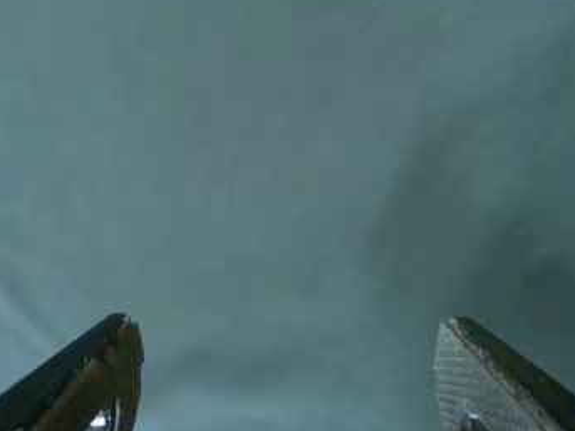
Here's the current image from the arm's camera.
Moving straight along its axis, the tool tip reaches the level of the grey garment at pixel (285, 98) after 8.6 cm.
